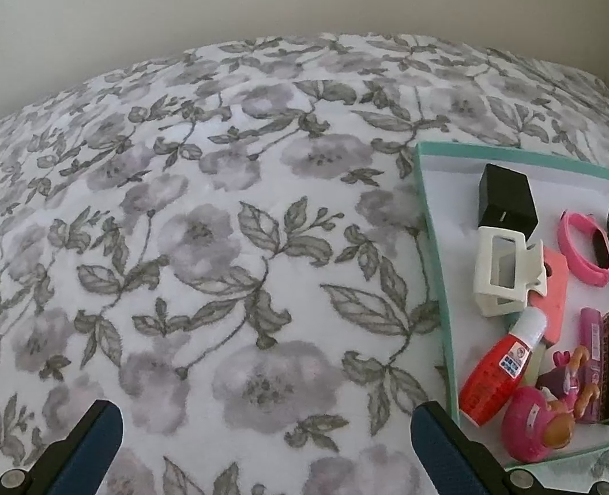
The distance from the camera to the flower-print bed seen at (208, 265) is 25.3 centimeters.
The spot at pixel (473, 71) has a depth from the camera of 37.8 centimeters.
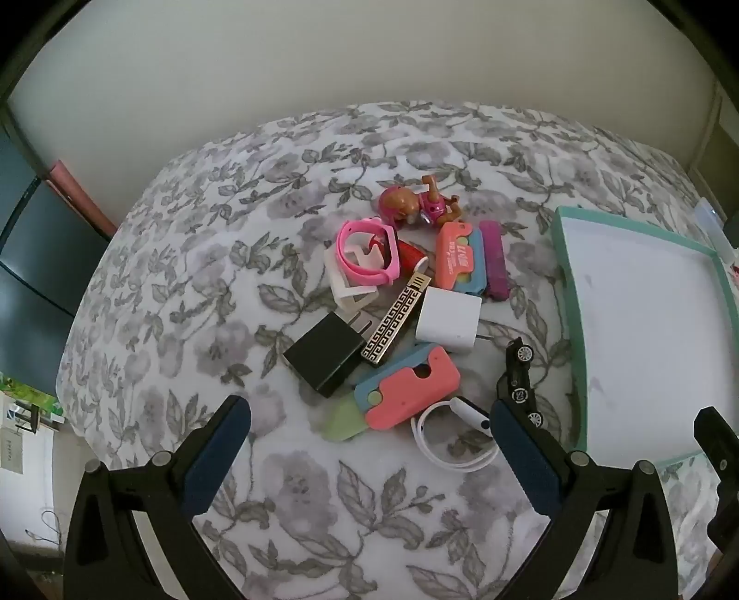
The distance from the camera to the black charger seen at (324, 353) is 20.0 centimeters.
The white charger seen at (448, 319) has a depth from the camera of 19.1 centimeters.
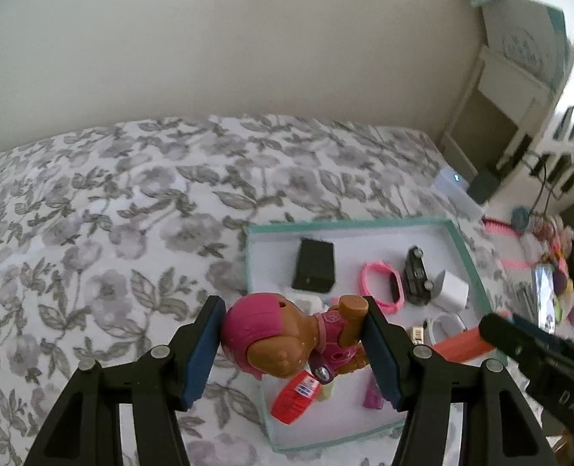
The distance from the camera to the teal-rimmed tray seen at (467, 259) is 30.1 centimeters.
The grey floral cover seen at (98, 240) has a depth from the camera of 28.1 centimeters.
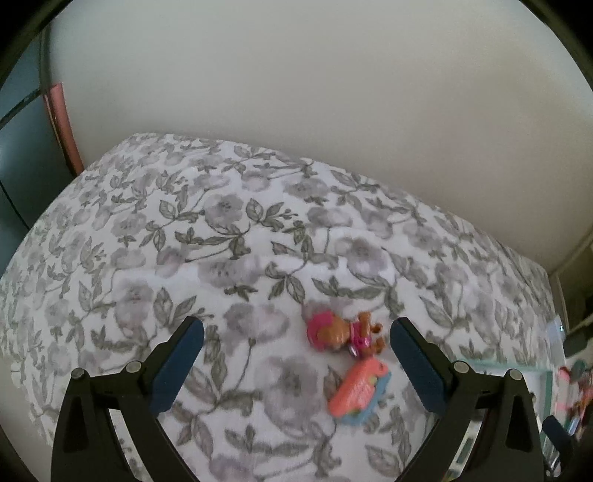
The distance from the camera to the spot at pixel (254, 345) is 21.7 centimeters.
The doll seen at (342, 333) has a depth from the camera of 19.9 centimeters.
